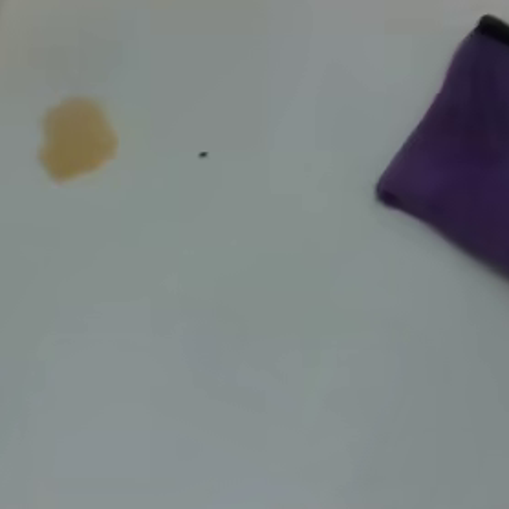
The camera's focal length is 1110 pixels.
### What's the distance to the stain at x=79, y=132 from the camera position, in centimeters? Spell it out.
Fifty-seven centimetres.

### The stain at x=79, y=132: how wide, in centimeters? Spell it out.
Four centimetres.

